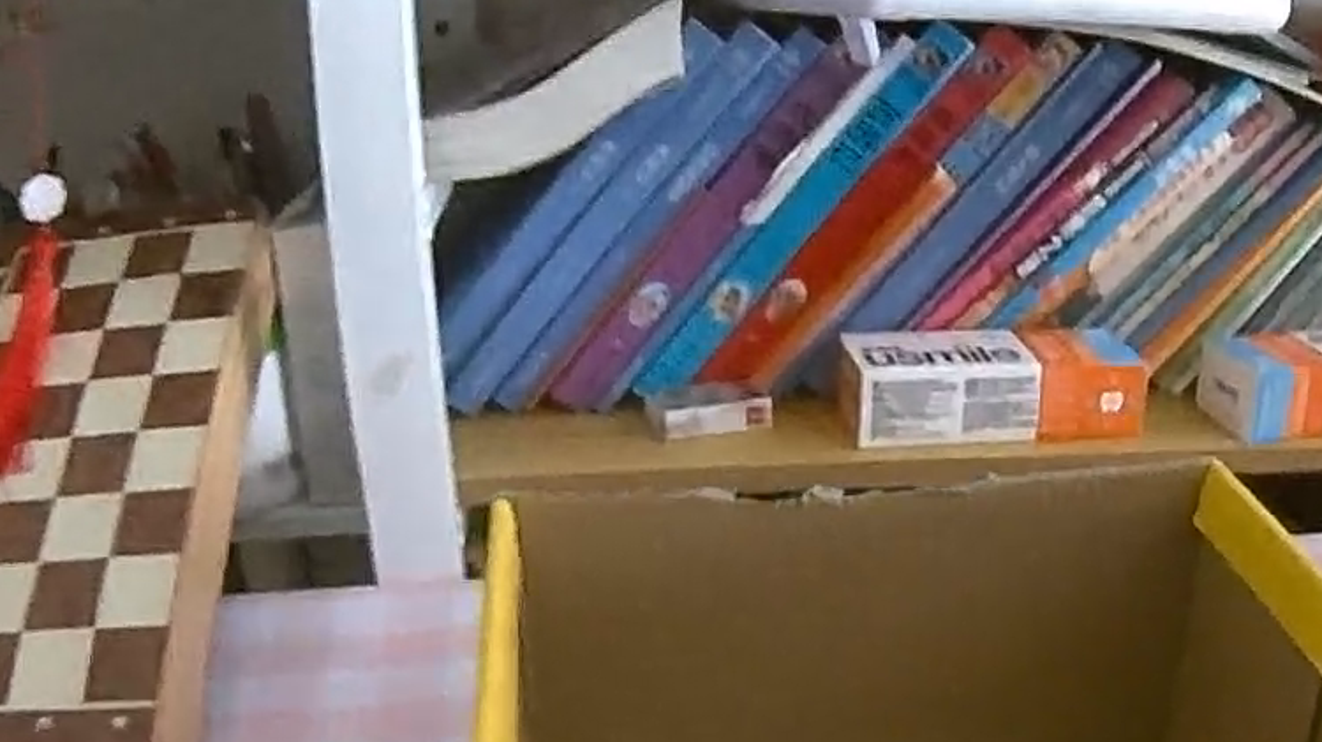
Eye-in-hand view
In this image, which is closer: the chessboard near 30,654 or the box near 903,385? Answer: chessboard
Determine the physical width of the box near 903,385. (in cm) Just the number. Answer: 5.5
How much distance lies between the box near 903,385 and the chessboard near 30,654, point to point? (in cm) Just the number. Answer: 39.5
